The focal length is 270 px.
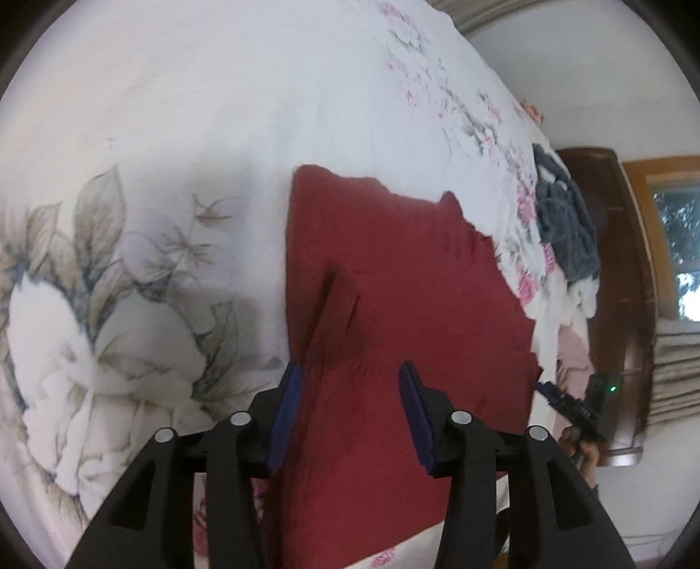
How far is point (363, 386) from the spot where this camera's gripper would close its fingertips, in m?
0.04

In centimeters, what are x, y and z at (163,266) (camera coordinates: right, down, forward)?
(-9.4, -1.5, 11.1)

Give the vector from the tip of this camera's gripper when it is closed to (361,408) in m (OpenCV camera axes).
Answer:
(0.008, 0.035, 0.026)

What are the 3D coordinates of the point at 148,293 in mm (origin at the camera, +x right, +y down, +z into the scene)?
(-100, -2, 105)

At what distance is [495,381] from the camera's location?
0.997 ft

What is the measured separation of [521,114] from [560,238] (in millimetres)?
747

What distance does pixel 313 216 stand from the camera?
167 millimetres

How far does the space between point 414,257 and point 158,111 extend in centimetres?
23.0

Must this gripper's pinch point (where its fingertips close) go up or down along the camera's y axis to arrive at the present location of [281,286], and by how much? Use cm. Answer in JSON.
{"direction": "up", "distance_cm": 4.1}

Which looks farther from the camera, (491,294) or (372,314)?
(491,294)

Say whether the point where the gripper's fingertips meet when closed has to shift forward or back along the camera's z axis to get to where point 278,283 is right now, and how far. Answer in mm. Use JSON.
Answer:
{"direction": "forward", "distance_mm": 23}

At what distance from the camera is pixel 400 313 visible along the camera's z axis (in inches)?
7.54

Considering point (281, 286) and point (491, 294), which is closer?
point (281, 286)

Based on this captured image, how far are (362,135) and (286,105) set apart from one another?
87 mm

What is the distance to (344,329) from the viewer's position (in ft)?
0.52

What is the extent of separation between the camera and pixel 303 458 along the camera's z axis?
0.13 m

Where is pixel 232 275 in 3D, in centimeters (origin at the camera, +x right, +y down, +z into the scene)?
(-6.4, -1.1, 13.5)

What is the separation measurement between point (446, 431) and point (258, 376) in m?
0.10

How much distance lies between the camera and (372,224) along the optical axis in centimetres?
19.8

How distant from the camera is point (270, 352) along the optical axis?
0.14 metres

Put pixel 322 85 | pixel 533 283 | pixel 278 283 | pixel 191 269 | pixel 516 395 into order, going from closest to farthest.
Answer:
pixel 191 269 → pixel 278 283 → pixel 322 85 → pixel 516 395 → pixel 533 283

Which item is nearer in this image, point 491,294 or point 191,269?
point 191,269

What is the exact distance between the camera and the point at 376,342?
173 mm

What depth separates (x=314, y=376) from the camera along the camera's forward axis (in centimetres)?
14.3

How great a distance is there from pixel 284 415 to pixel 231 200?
0.399 ft

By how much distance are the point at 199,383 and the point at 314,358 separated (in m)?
0.07

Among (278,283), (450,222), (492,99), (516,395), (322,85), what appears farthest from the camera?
(492,99)
